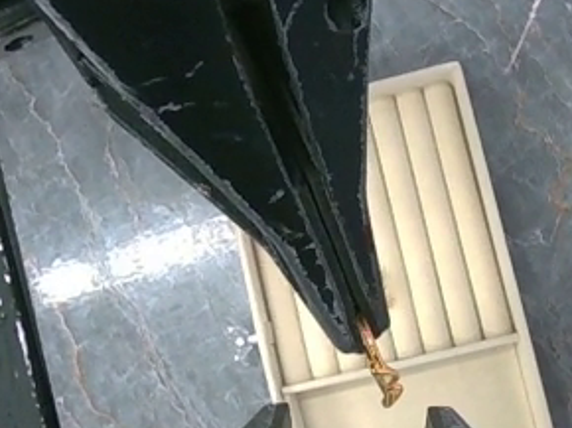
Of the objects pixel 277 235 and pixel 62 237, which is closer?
pixel 277 235

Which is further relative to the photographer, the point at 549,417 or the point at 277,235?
the point at 549,417

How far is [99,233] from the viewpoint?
0.45m

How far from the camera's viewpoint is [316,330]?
40.2 cm

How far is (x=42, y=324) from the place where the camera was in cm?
44.5

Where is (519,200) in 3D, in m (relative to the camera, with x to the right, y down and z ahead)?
(0.126, -0.008, 0.410)

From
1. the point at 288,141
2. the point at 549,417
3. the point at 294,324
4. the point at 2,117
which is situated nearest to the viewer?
the point at 288,141

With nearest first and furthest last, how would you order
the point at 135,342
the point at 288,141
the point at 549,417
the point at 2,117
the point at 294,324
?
the point at 288,141 → the point at 549,417 → the point at 294,324 → the point at 135,342 → the point at 2,117

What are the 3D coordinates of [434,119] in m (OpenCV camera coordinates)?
(0.079, -0.049, 0.411)

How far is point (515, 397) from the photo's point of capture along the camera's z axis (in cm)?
38.5

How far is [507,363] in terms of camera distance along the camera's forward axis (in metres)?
0.39

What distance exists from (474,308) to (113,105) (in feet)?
0.88

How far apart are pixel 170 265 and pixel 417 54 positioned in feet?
0.59

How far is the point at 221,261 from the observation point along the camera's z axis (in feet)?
1.42

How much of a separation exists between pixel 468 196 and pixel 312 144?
0.935 ft

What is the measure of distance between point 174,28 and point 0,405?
1.267 feet

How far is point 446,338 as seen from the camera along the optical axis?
0.39m

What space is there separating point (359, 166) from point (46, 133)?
0.36 meters

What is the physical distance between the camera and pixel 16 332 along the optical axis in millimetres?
445

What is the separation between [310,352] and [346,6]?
11.82 inches

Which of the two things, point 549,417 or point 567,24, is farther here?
point 567,24

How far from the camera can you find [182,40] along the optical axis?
0.11 m

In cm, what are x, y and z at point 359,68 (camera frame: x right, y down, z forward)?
(1.2, -2.3, 12.5)
